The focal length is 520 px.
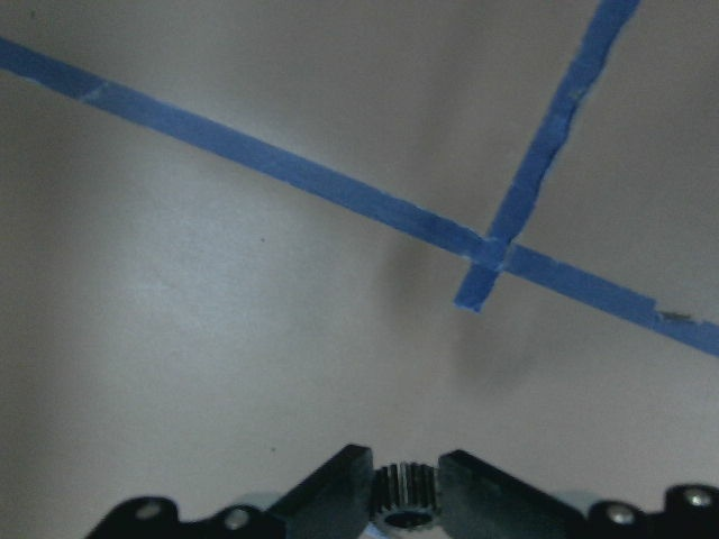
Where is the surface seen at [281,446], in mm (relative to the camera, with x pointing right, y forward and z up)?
(-32, 210, -71)

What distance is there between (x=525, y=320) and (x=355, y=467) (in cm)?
7.9

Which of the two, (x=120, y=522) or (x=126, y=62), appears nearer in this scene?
(x=120, y=522)

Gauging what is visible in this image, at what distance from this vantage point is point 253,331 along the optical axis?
19.3 cm

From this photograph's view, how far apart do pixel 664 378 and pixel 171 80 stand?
19.1 centimetres

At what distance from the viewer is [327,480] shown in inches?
4.77

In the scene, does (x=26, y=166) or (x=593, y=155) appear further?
(x=26, y=166)

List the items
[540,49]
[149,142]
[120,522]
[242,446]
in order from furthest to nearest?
[242,446], [149,142], [540,49], [120,522]

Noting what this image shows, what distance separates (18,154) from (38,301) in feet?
0.19

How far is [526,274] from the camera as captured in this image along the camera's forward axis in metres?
0.17

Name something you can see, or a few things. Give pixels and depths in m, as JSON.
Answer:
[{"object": "small dark bearing gear", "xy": [404, 494], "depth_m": 0.144}]

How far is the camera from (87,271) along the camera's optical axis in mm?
194

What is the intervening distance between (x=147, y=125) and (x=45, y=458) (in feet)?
0.52

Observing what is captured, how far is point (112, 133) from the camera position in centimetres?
17.5

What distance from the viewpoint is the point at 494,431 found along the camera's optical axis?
0.19m

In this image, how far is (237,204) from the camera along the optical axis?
0.18m

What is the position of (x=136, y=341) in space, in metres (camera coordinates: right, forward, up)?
(-0.087, 0.202, -0.028)

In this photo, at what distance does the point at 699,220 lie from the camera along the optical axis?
159 mm
